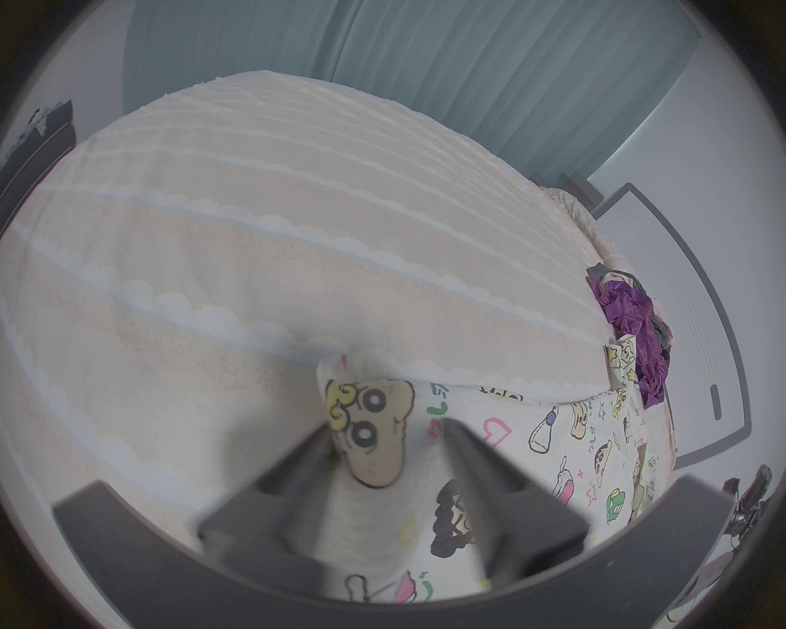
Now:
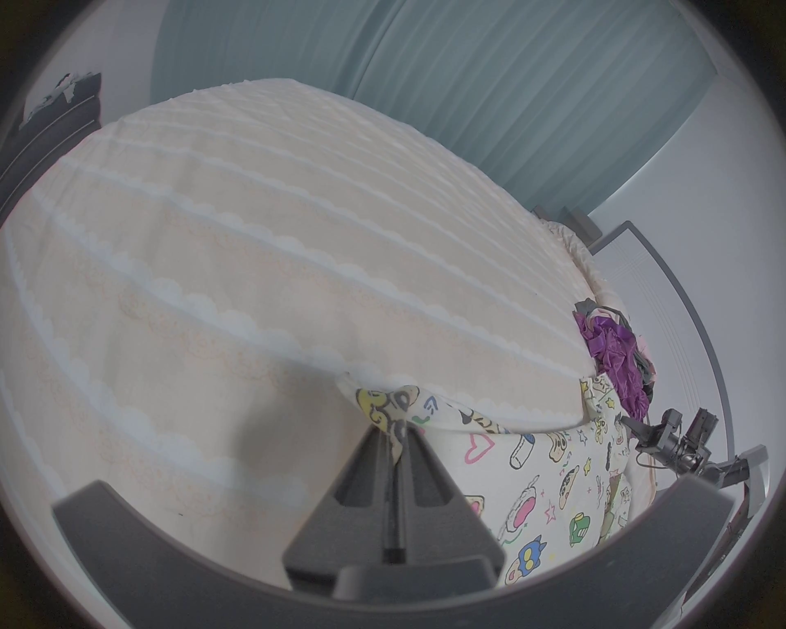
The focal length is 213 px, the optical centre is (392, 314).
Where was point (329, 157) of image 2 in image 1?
[311, 134]
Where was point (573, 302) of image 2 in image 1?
[585, 268]
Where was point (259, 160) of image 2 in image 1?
[235, 144]
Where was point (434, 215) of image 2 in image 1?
[434, 183]
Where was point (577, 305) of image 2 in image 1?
[589, 270]
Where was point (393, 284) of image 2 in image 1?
[399, 257]
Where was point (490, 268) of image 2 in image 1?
[500, 234]
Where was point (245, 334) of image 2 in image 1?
[227, 333]
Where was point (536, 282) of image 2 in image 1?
[547, 248]
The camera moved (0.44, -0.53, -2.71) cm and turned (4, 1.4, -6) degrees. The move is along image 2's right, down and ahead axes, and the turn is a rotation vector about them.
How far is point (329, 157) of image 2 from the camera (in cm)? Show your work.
In image 1: (311, 134)
Lens distortion: too large to triangulate
Depth ≈ 26.6 cm
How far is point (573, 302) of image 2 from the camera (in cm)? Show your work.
In image 1: (585, 268)
Lens distortion: too large to triangulate
Depth ≈ 49.7 cm
